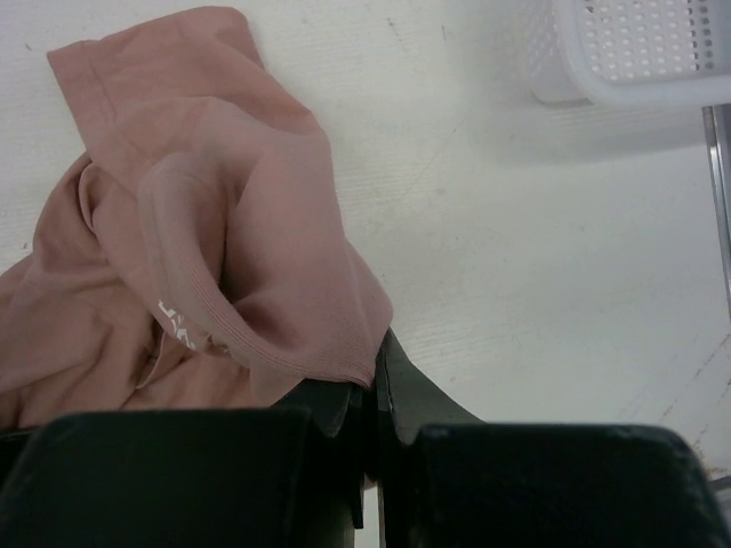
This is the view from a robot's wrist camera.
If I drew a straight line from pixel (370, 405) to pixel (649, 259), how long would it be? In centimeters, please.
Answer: That's roughly 38.1 centimeters.
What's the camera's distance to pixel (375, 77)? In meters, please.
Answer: Approximately 0.346 meters.
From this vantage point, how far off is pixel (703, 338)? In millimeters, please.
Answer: Somewhere near 398 millimeters.
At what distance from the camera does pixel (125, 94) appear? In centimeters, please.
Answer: That's 30.5 centimeters.
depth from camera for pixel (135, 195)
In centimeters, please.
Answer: Around 28.5 centimeters.
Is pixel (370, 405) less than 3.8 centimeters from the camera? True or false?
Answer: false
